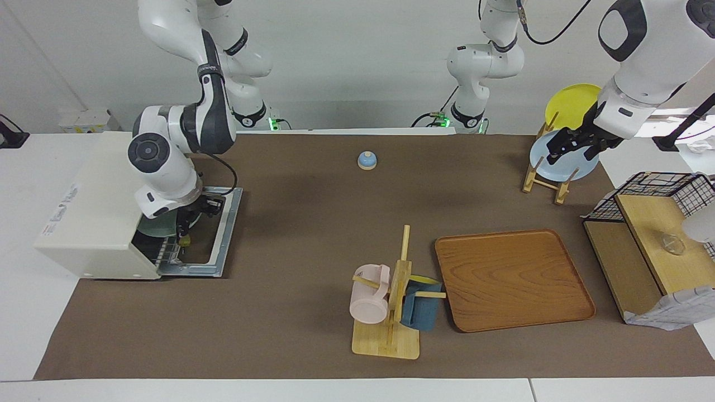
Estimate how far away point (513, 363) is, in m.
0.805
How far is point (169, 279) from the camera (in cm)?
91.2
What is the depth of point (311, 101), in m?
1.891
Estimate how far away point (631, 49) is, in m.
0.545
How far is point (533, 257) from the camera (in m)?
0.965
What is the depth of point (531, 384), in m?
0.781
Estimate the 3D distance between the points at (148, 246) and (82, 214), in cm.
18.8
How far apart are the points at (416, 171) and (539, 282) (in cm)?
48.9
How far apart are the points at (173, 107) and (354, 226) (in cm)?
56.0
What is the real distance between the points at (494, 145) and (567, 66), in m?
0.948
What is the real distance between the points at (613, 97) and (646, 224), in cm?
46.2
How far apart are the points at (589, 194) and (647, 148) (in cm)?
37.7
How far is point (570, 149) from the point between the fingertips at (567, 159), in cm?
7.6
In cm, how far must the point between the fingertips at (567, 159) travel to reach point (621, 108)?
20.8
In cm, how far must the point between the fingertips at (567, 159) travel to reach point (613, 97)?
20.8
